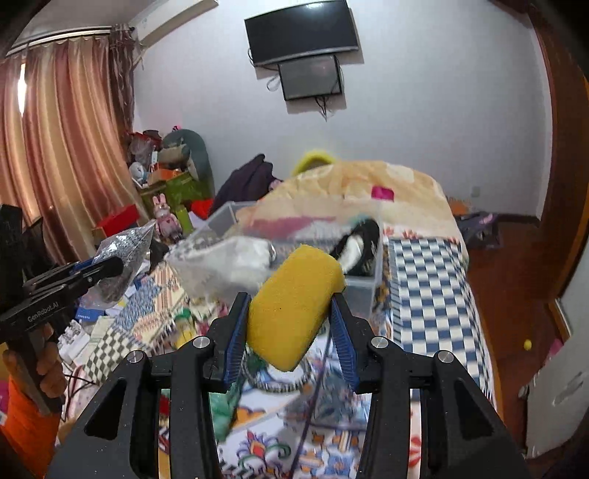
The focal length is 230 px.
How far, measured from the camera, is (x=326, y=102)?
51.90 inches

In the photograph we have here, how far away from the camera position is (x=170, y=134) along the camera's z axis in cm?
164.8

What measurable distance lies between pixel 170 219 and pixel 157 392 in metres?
1.211

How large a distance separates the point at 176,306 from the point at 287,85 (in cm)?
150.1

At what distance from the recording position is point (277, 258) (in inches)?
13.62

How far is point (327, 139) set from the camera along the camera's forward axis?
147.1cm

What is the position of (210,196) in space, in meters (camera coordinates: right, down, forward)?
(-0.683, -0.422, 1.902)

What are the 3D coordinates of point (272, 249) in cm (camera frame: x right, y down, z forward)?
(-2.3, 0.7, 33.3)

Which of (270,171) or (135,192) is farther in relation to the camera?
(135,192)

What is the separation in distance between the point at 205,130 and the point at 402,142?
1.526 meters

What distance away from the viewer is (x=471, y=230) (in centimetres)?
108.7

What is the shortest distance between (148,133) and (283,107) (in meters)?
1.229

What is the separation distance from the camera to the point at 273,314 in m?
0.102

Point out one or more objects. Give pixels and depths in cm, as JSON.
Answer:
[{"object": "yellow sponge", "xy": [295, 306], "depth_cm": 10.3}, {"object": "bin", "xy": [363, 291], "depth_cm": 18.7}, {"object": "bedspread", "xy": [423, 287], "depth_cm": 24.0}]

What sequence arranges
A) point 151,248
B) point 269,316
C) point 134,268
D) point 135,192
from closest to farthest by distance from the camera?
point 269,316
point 134,268
point 151,248
point 135,192

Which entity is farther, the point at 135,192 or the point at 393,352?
the point at 135,192

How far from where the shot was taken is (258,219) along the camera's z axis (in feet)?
1.256

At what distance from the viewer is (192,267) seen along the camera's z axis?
25.4 centimetres
